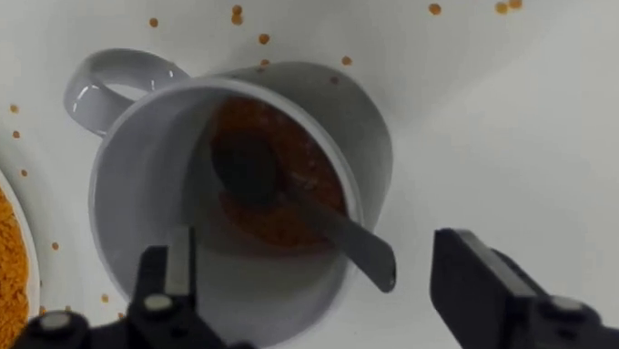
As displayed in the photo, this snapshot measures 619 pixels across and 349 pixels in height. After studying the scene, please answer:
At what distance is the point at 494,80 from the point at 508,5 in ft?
0.091

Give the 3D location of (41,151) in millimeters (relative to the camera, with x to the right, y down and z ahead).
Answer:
(-142, -12, 312)

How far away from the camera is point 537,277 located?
271 mm

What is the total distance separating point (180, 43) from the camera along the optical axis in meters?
0.282

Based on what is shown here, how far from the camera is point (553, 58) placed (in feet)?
0.828

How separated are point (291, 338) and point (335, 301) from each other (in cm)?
1.9

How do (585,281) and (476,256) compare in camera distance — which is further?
(585,281)

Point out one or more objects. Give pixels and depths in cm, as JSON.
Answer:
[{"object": "black mug", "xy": [179, 167], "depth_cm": 25.1}]

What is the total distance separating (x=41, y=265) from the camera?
12.91 inches

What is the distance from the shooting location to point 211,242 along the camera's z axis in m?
0.257

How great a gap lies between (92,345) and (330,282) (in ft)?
0.344

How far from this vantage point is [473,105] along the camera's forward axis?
26.2 cm

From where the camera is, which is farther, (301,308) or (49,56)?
(49,56)

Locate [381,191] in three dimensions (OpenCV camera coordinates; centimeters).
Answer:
(2.7, 0.7, 25.5)

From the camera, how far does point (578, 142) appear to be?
25.7cm

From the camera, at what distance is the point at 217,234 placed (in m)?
0.265

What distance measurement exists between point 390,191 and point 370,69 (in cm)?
5.2

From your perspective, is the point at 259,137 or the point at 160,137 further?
the point at 259,137
